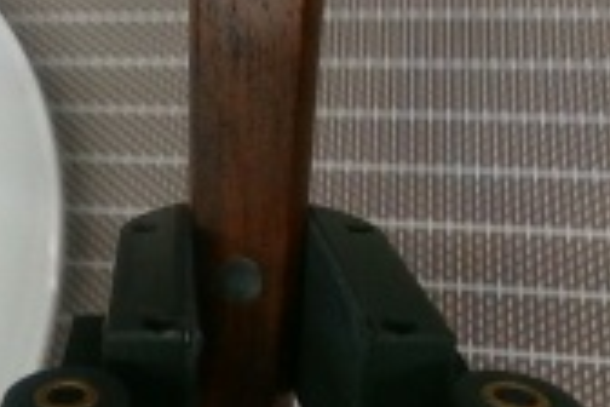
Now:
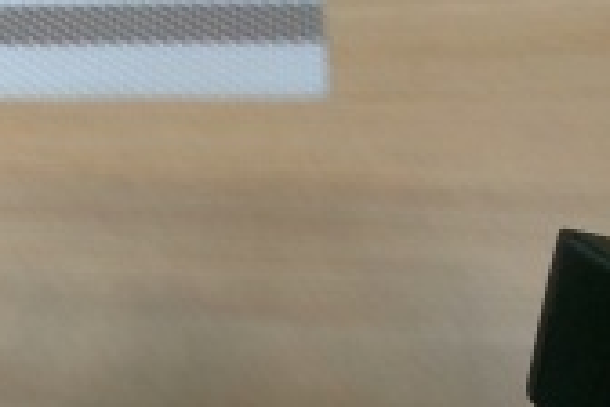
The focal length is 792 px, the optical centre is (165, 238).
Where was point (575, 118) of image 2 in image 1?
out of view
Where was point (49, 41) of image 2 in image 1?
out of view
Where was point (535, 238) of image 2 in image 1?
out of view
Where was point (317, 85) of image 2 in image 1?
out of view
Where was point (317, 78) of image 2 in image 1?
out of view
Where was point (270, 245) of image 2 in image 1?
out of view
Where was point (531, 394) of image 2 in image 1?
out of view
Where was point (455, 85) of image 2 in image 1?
out of view
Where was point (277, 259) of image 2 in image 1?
out of view
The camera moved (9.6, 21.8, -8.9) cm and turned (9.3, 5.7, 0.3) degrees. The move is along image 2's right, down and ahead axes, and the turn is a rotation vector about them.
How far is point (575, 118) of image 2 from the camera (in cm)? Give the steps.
Match in image 1: out of view, so can't triangulate
Depth: about 14.8 cm
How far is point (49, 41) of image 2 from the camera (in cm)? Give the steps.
Match in image 1: out of view, so can't triangulate
Depth: about 17.0 cm
